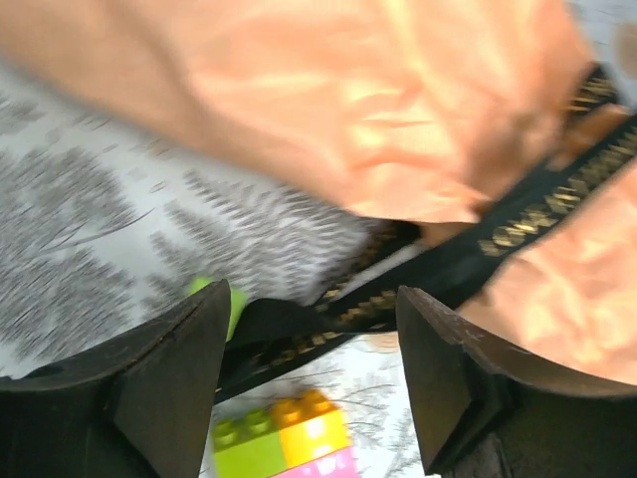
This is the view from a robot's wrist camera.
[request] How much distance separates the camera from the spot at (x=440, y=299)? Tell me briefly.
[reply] The camera sees the spot at (x=440, y=299) at a depth of 205 millimeters.
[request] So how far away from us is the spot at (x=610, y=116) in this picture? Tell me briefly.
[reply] Relative to the camera, the spot at (x=610, y=116) sits at a depth of 224 millimeters.
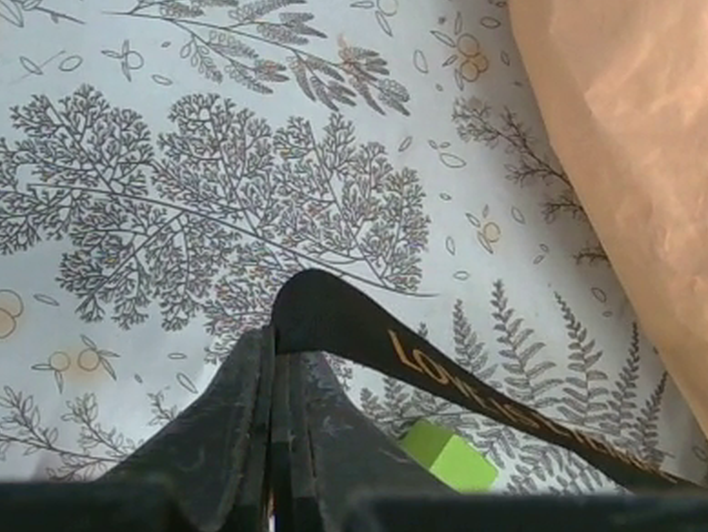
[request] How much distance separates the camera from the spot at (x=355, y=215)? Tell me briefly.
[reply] The camera sees the spot at (x=355, y=215) at a depth of 282 millimeters.
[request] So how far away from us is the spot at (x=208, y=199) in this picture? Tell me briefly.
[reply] Relative to the camera, the spot at (x=208, y=199) sits at a depth of 259 millimeters.
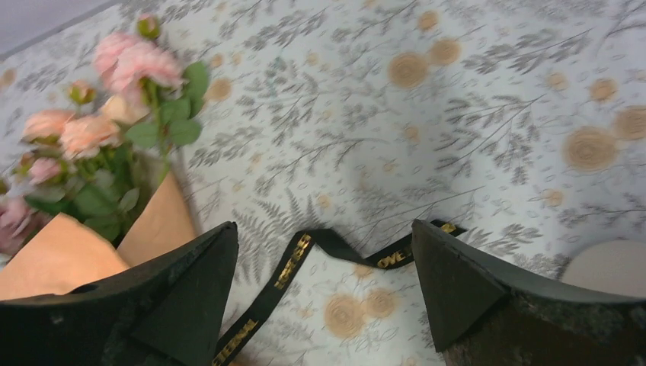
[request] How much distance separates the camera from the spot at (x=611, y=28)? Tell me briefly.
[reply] The camera sees the spot at (x=611, y=28) at a depth of 294 millimeters.
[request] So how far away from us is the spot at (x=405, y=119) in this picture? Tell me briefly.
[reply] Relative to the camera, the spot at (x=405, y=119) sits at a depth of 339 millimeters.
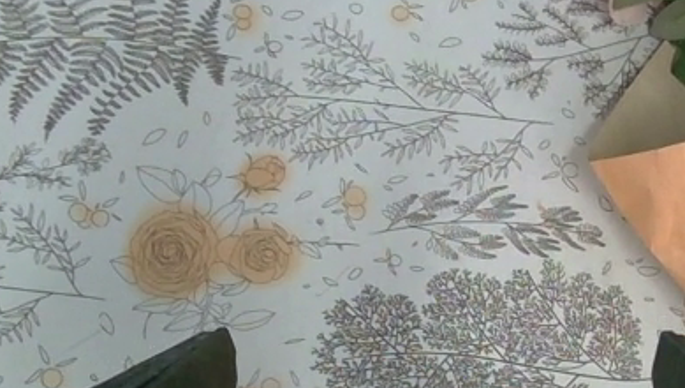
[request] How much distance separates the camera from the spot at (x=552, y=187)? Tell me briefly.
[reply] The camera sees the spot at (x=552, y=187) at a depth of 363 millimeters.
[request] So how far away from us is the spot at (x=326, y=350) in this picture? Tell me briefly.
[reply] Relative to the camera, the spot at (x=326, y=350) sits at a depth of 351 millimeters.
